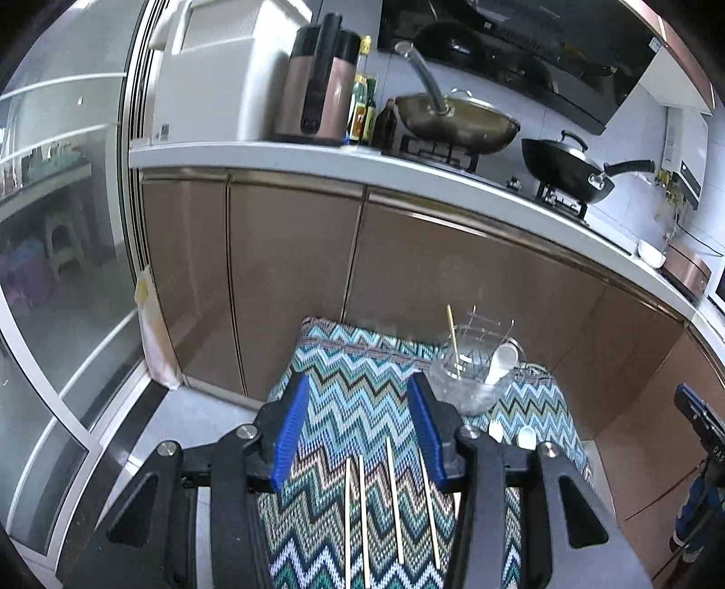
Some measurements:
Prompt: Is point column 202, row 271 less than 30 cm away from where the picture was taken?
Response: No

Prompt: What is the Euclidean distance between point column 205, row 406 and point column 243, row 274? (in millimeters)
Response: 581 mm

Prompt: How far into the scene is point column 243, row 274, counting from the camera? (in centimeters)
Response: 54.9 cm

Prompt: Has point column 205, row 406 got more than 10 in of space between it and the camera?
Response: Yes

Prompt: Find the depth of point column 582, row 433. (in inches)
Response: 29.7 in

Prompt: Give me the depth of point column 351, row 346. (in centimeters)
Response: 52.9 cm

